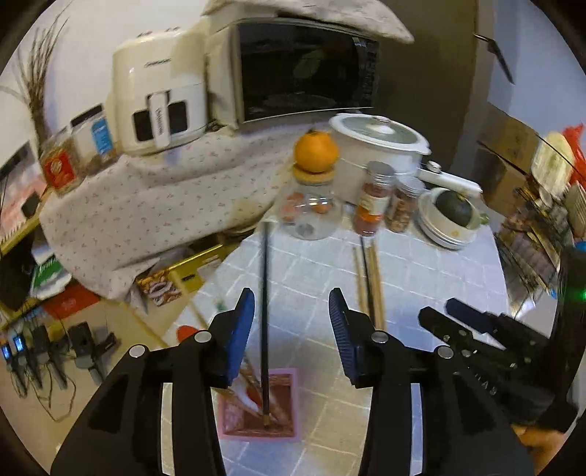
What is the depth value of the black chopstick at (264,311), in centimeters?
34.0 centimeters.

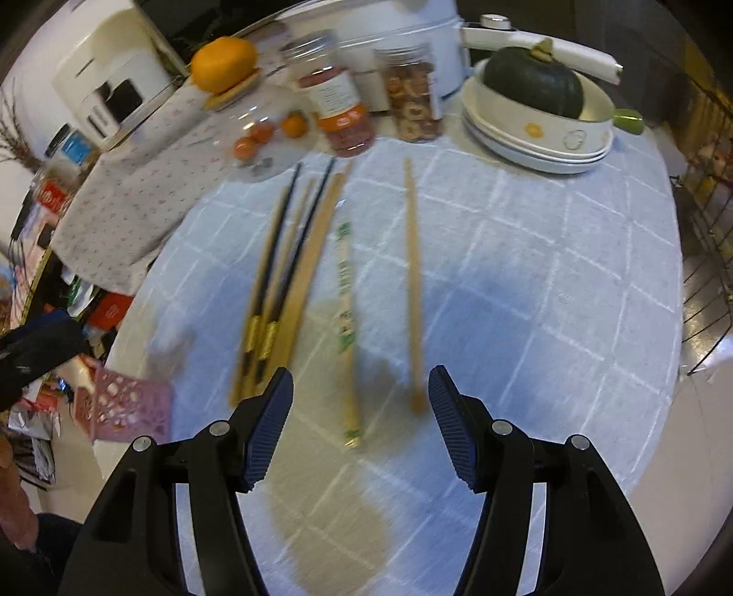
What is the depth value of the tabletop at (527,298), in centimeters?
18.5 centimeters.

